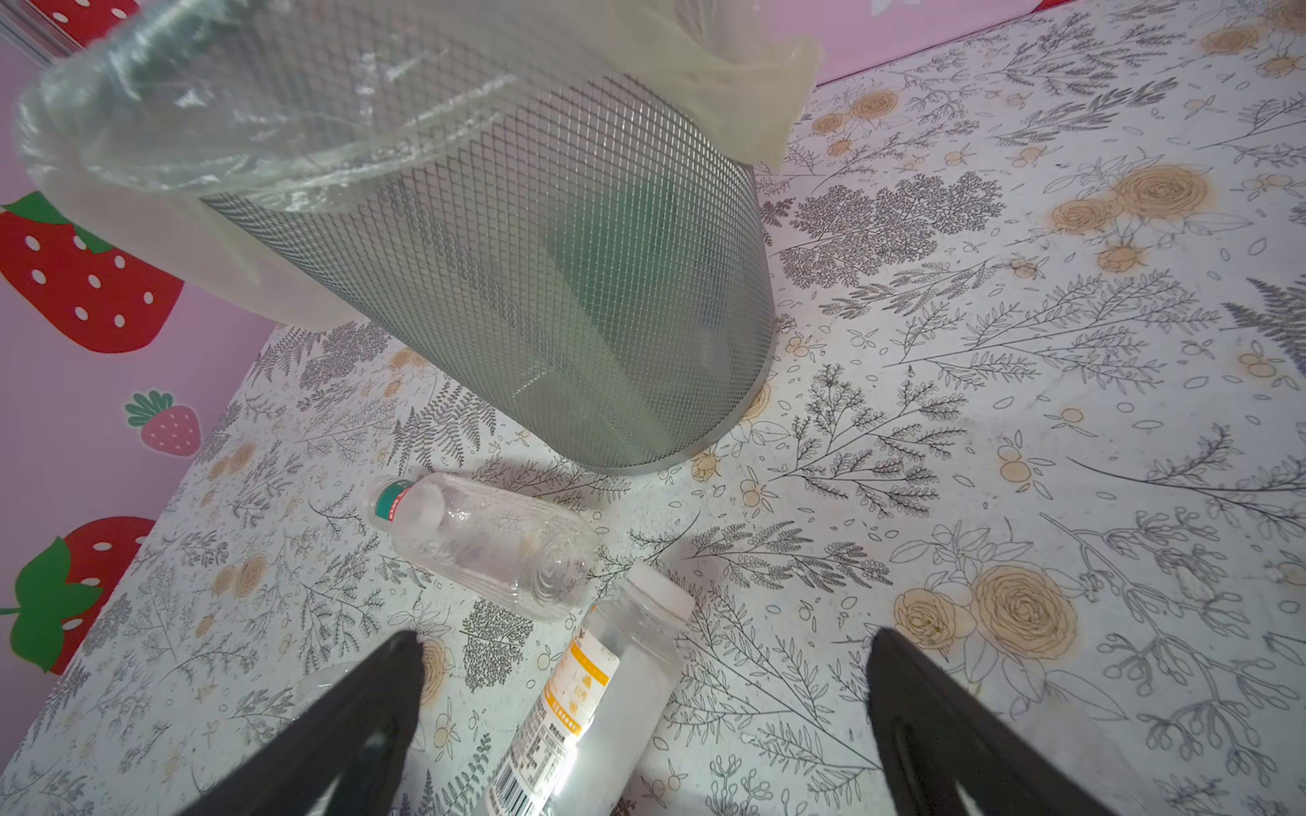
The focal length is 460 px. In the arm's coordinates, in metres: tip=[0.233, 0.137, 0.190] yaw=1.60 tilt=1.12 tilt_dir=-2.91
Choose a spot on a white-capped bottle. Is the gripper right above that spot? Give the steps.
White-capped bottle: pixel (582, 738)
Where the gripper would land: (784, 716)
Gap right in the picture ~ -0.085 m
Gap up in the picture ~ -0.010 m
Picture right, in the arm's axes = (cos(yaw), sin(yaw)) = (cos(1.60), sin(1.60)) = (-0.029, 1.000)
Picture up, in the arm's axes = (-sin(yaw), cos(yaw)) = (-1.000, -0.029)
Move = gap right * picture right + gap up * picture up = -0.085 * (-0.029, 1.000) + (-0.010) * (-1.000, -0.029) = (0.012, -0.085) m
Goal = tip + move = (0.233, 0.137) + (0.012, -0.085) = (0.245, 0.052) m
Length of the move = sqrt(0.012**2 + (-0.085)**2) = 0.086 m
Lined up (within 0.02 m)? 0.086 >= 0.02, so no
